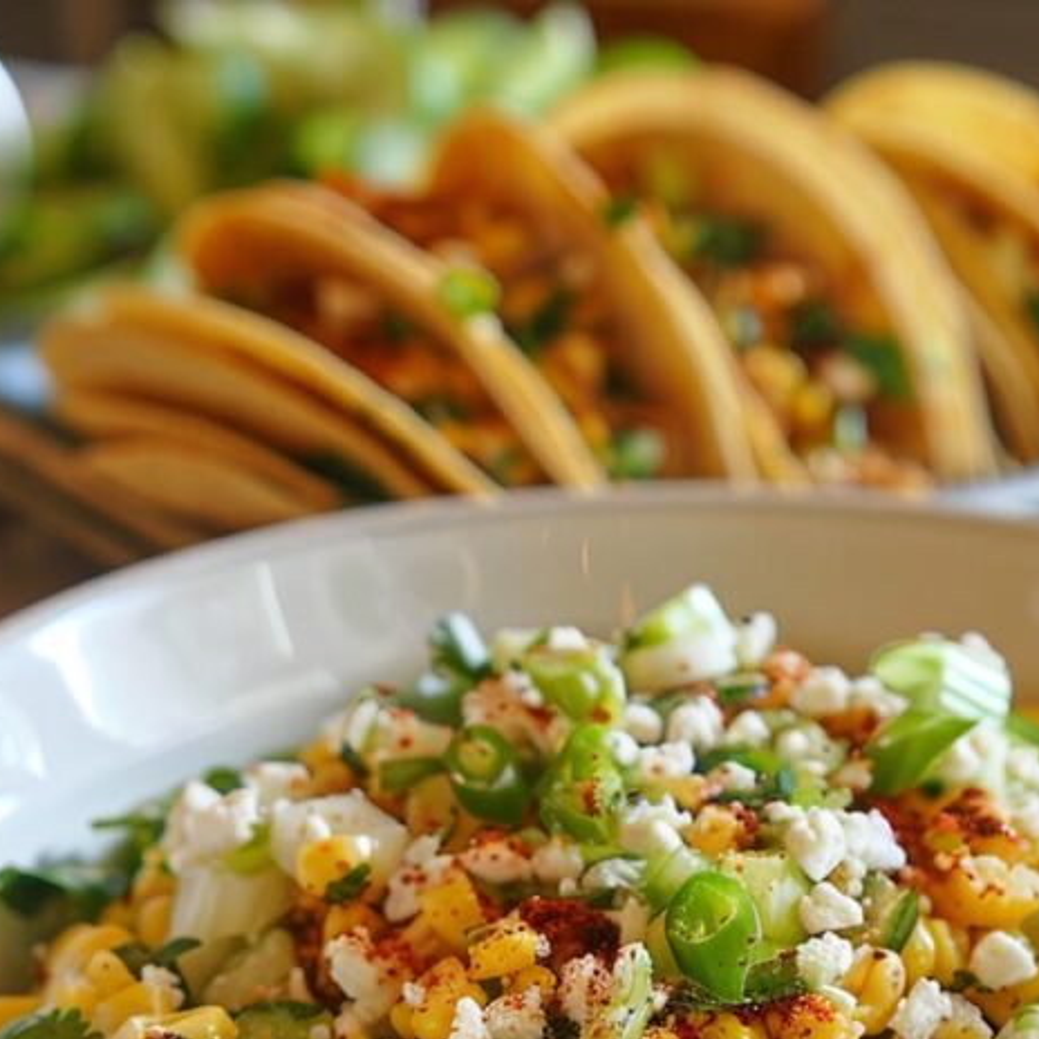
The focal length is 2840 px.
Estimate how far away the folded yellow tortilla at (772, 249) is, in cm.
68.9
